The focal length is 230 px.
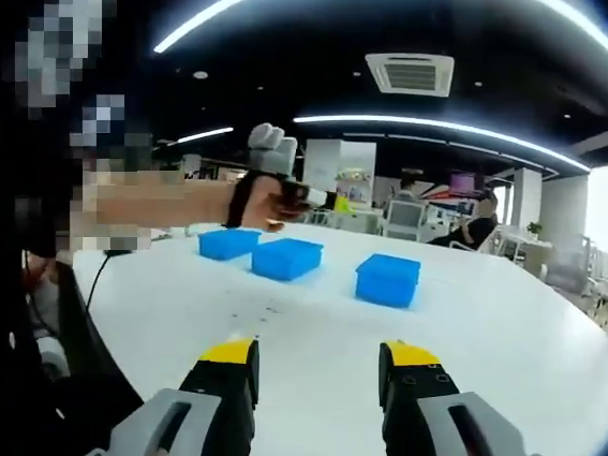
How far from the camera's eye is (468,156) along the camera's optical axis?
3939 millimetres

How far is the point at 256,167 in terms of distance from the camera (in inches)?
12.07

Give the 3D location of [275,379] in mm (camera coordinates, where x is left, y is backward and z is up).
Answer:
(33, -195, -157)

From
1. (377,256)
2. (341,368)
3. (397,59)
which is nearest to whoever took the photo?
(341,368)

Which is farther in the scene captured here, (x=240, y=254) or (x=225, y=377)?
(x=240, y=254)

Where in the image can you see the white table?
(506, 332)

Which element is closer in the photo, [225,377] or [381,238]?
[225,377]

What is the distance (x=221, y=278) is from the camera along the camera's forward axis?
1.471 feet

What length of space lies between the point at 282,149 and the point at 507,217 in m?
5.841

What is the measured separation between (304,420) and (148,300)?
314mm

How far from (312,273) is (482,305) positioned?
0.409m

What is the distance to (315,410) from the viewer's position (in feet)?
0.512

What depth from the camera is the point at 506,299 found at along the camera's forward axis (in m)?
0.365

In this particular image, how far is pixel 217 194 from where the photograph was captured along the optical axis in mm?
287

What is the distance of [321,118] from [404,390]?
453.5 centimetres

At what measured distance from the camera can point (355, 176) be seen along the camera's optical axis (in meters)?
4.246

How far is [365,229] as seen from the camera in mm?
3325

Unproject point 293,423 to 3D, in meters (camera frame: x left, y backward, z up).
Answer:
(0.013, -0.140, -0.167)
